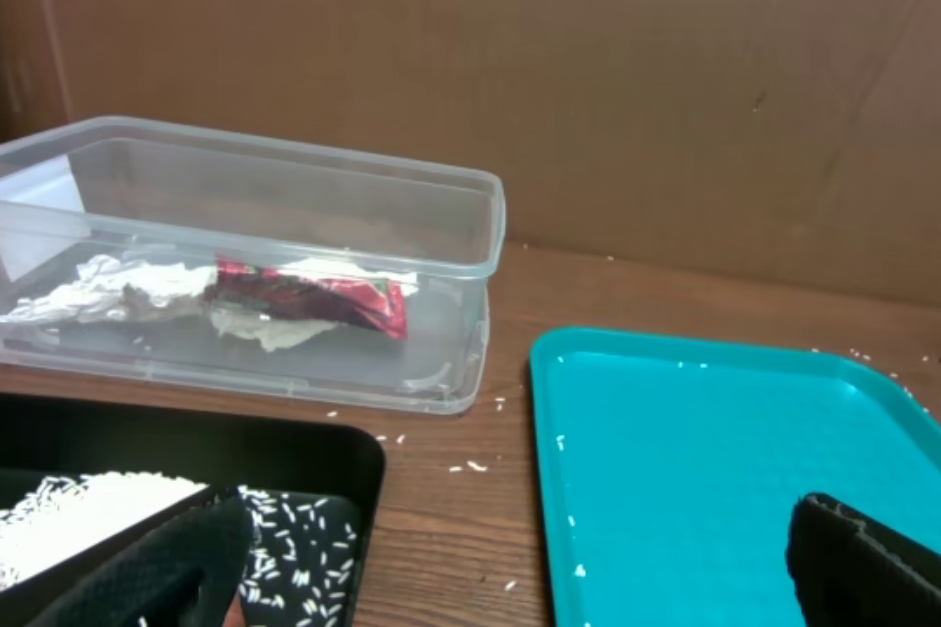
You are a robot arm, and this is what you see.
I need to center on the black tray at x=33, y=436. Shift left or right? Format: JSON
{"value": "left"}
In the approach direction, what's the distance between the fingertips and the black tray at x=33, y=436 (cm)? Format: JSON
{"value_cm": 14.3}
